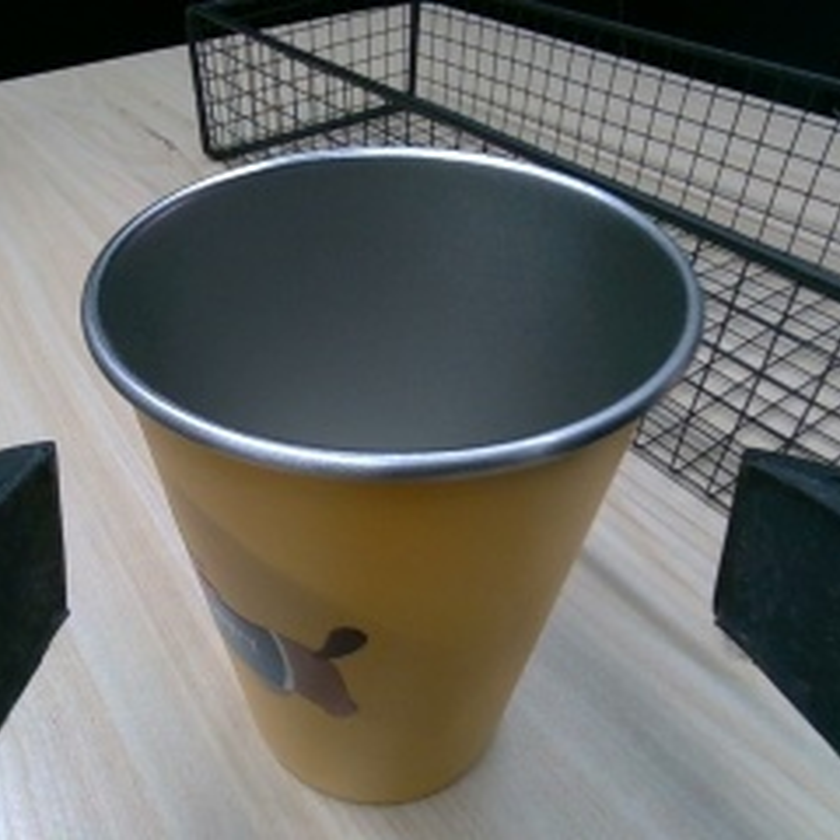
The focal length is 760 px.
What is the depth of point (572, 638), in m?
0.19
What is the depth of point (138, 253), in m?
0.12
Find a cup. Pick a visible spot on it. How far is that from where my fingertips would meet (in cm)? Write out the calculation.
Where the fingertips would meet: at (374, 464), depth ≈ 11.2 cm
Cup: at (393, 323), depth ≈ 15.8 cm
Ahead = object depth - fingertip depth = 15.8 - 11.2 = 4.6 cm
Right of the fingertips ≈ 0.8 cm
Down from the fingertips ≈ -2.6 cm
Straight-line distance = √(ahead² + right² + down²) = √(4.6² + 0.8² + (-2.6)²) = 5.3 cm
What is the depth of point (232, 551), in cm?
10.4
